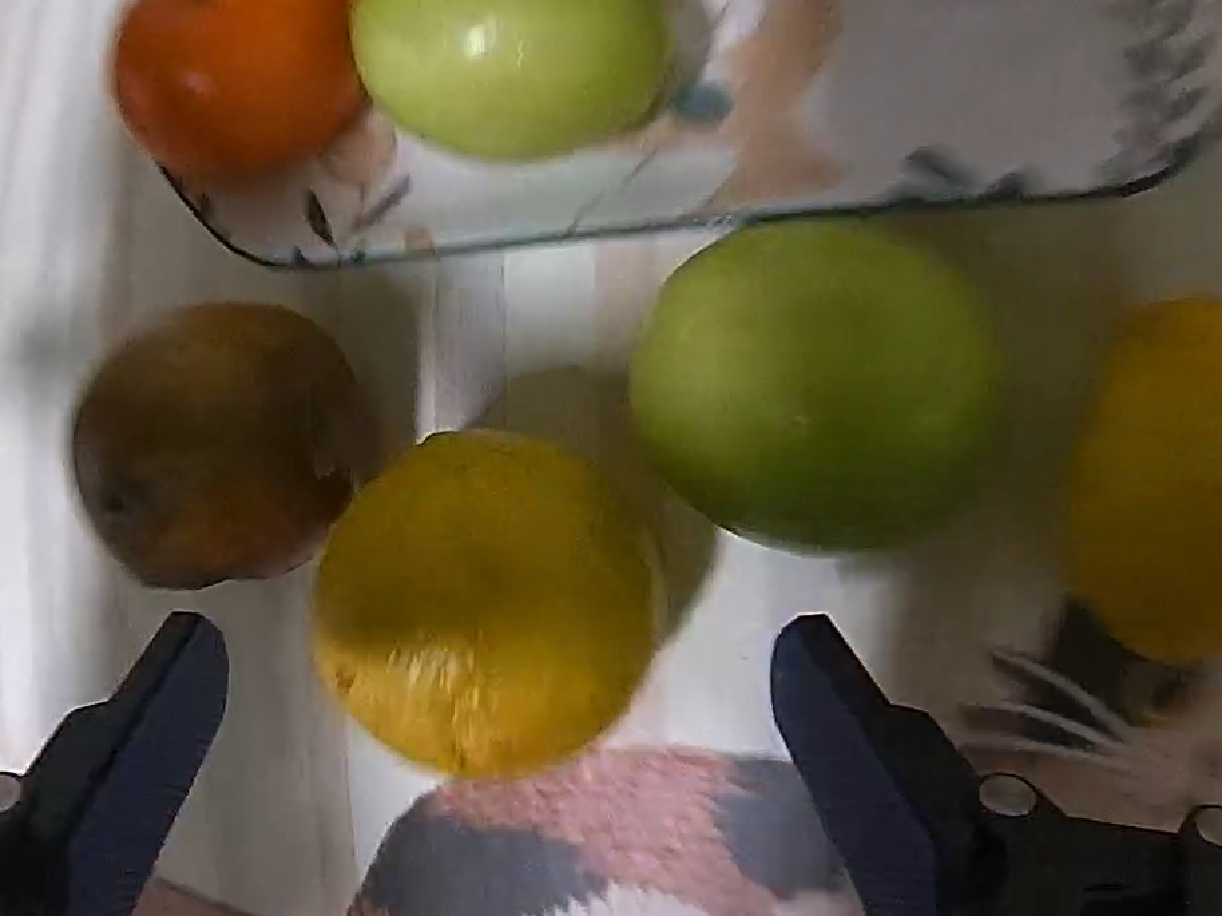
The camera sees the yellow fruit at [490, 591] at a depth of 12cm.
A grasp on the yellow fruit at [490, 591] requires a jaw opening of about 6cm.
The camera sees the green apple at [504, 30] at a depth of 13cm.
